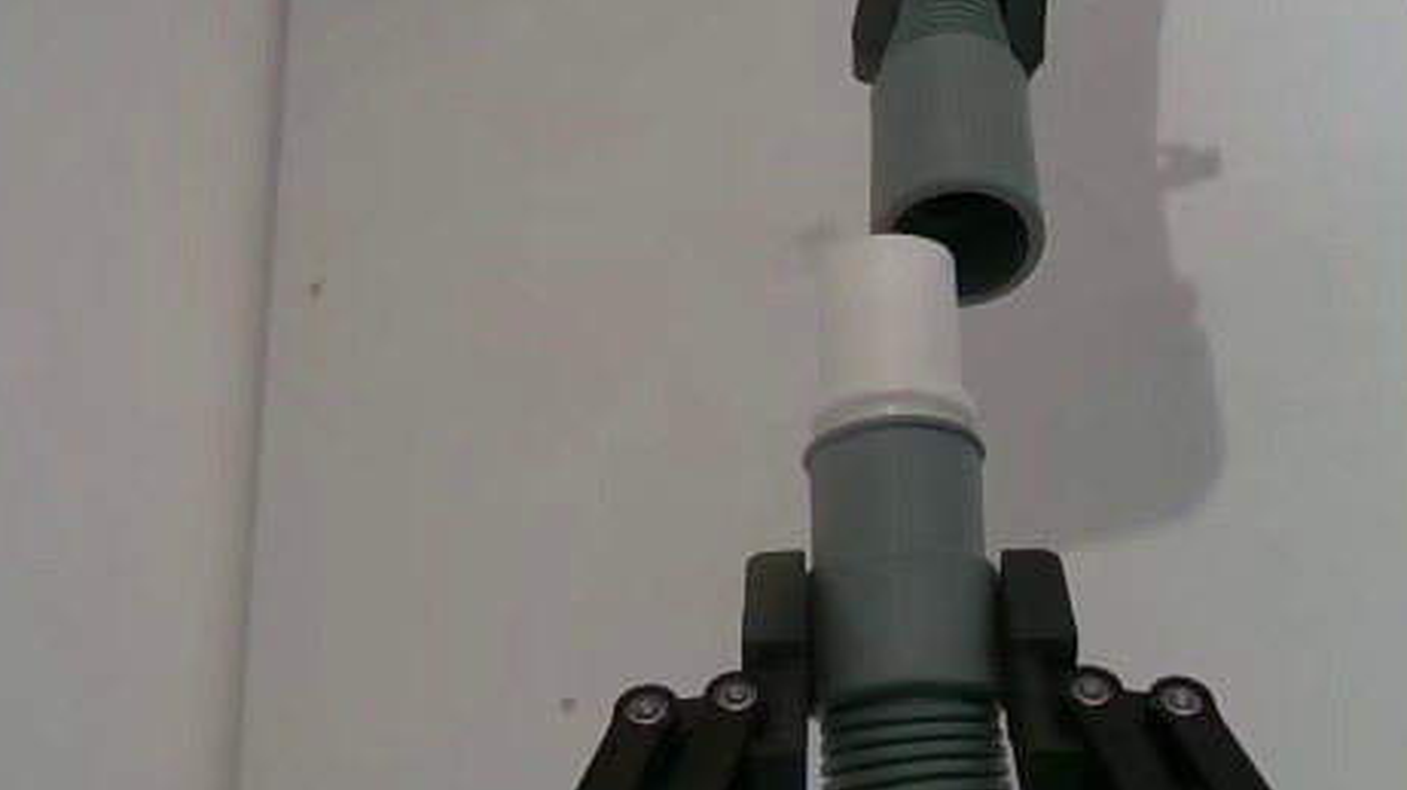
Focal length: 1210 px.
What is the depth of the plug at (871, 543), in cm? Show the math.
True span ≈ 2.5 cm
Endpoints: (809, 549), (982, 533)
Apparent span = √((982 - 809)² + (549 - 533)²) = 174 px
Depth = focal length × true span / apparent span = 1210 × 2.5 / 174 = 17.4 cm
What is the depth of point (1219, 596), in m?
0.300
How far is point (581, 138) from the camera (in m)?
0.446
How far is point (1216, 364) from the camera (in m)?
0.321
